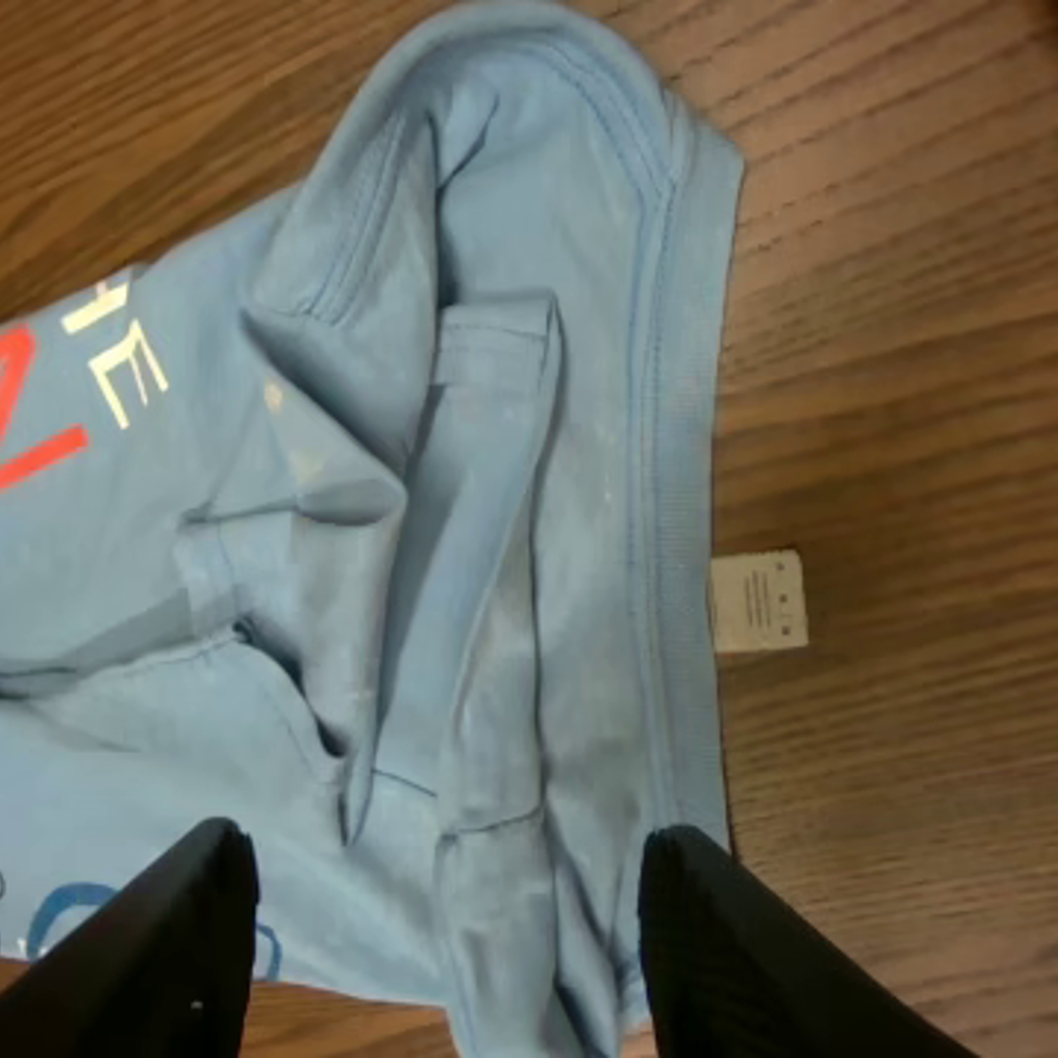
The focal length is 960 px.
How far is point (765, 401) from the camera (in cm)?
24.6
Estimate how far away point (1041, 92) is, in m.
0.22
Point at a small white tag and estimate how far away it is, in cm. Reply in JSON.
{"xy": [756, 583], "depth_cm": 25.5}
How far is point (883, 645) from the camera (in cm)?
24.9
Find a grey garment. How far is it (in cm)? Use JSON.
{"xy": [233, 548], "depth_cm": 28.0}
